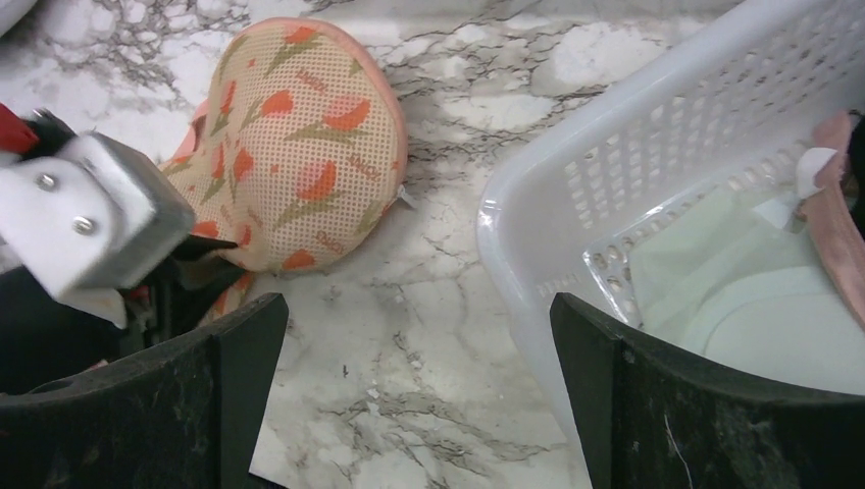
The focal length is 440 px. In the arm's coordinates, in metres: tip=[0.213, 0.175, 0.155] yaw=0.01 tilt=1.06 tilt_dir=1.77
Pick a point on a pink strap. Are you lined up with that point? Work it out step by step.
Pink strap: at (838, 243)
Going straight down, the gripper lands at: (494, 307)
Gap right in the picture ≈ 0.172 m
Gap up in the picture ≈ 0.026 m
Picture right, in the arm's axes = (cos(yaw), sin(yaw)) = (cos(0.01), sin(0.01)) = (1.000, 0.010)
Picture up, in the arm's axes = (-sin(yaw), cos(yaw)) = (-0.010, 1.000)
Move = gap right × picture right + gap up × picture up = 0.172 × (1.000, 0.010) + 0.026 × (-0.010, 1.000) = (0.172, 0.028) m
Goal = tip + move = (0.213, 0.175) + (0.172, 0.028) = (0.385, 0.203) m
Distance to move = √(0.172² + 0.028²) = 0.174 m
Lined up (within 0.02 m)? 0.174 ≥ 0.02, so no
